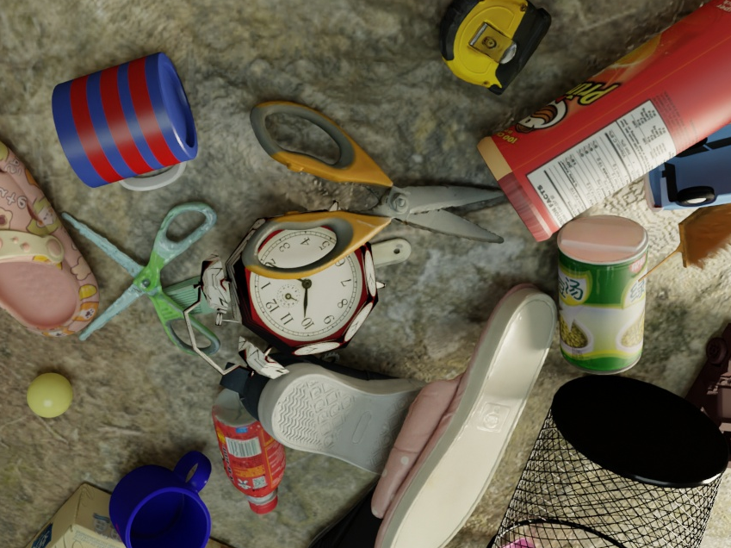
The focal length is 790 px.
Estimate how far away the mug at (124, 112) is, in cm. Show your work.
Edges: (61, 146), (189, 103)
Real size across the view ~ 9.6 cm
Size in the image = sqrt((189 - 61)**2 + (146 - 103)**2) = 135 px
Distance = focal length * real size / size in the image = 790 * 9.6 / 135 = 56.2 cm
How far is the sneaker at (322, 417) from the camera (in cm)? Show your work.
Edges: (221, 380), (399, 430)
Real size across the view ~ 16.5 cm
Size in the image = sqrt((399 - 221)**2 + (430 - 380)**2) = 185 px
Distance = focal length * real size / size in the image = 790 * 16.5 / 185 = 70.5 cm
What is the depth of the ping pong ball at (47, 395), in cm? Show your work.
Edges: (26, 395), (73, 395)
Real size across the view ~ 4.2 cm
Size in the image = 73 - 26 = 47 px
Distance = focal length * real size / size in the image = 790 * 4.2 / 47 = 70.6 cm
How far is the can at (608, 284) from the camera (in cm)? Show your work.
Edges: (603, 214), (602, 374)
Real size across the view ~ 13.1 cm
Size in the image = sqrt((603 - 602)**2 + (374 - 214)**2) = 160 px
Distance = focal length * real size / size in the image = 790 * 13.1 / 160 = 64.7 cm
